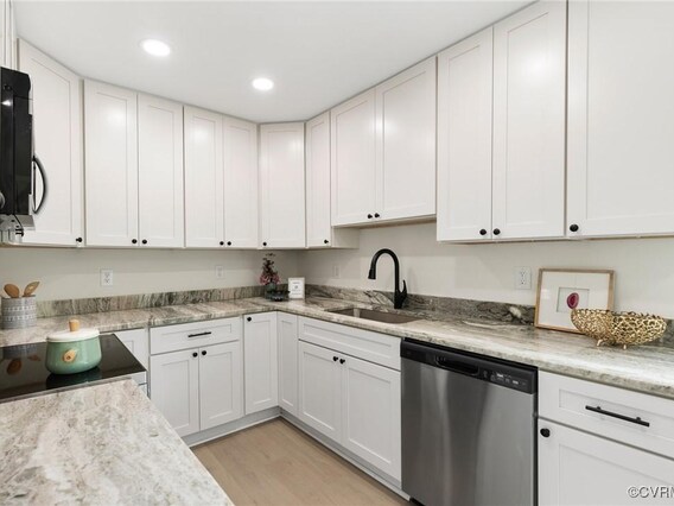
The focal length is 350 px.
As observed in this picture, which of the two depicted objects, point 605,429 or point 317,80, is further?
point 317,80

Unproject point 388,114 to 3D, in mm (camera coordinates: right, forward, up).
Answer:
(331, 2318, 900)

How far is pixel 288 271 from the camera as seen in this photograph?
3565mm

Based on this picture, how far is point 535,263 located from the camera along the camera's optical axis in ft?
6.35

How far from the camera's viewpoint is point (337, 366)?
2237mm

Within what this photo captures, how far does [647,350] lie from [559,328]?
0.36 m

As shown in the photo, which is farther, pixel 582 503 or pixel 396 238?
pixel 396 238

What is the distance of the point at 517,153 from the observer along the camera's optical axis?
5.64ft

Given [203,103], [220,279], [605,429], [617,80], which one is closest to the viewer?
[605,429]

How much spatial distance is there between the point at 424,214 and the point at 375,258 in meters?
0.44

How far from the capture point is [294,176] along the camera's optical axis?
3018 mm

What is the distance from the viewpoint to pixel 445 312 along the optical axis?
2313 millimetres

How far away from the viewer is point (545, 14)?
161 centimetres

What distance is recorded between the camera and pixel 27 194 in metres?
0.97

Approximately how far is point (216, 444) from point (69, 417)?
182 centimetres

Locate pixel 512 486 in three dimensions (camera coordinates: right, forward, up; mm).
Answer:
(670, 1391, -897)

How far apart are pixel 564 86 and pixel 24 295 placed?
3033 millimetres

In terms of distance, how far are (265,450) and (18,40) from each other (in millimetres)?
2722

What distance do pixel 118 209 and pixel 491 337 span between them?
236 centimetres

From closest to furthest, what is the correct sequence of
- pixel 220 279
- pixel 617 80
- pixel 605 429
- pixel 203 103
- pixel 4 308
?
pixel 605 429, pixel 617 80, pixel 4 308, pixel 203 103, pixel 220 279

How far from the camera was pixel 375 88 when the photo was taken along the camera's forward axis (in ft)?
7.88

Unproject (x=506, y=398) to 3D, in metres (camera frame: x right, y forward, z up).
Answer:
(0.66, 1.41, -0.57)

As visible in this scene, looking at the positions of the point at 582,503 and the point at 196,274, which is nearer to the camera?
the point at 582,503
